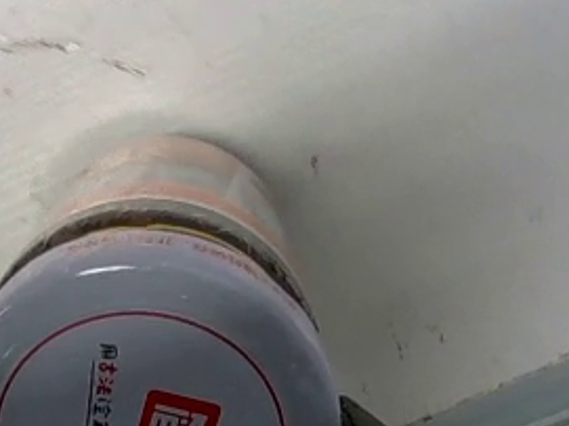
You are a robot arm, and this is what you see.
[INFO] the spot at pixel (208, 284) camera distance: 5 inches
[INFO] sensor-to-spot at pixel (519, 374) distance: 10 inches
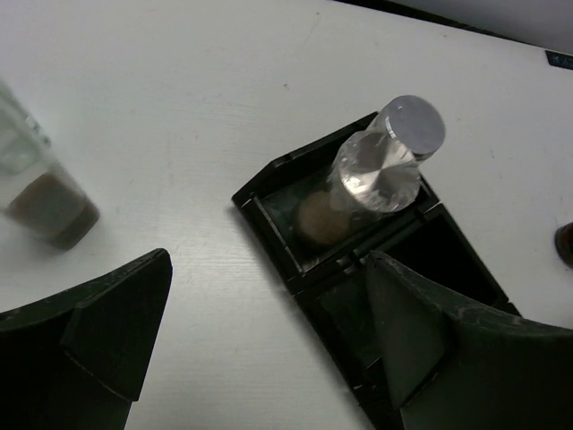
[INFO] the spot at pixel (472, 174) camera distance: 19 inches
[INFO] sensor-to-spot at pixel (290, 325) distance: 15 inches
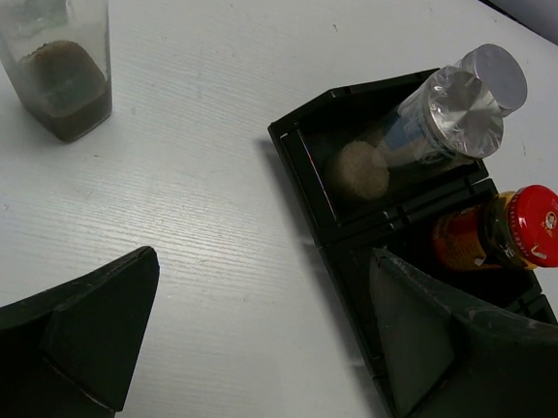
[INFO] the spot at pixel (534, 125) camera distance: 22 inches
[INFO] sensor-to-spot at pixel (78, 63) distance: 9 inches
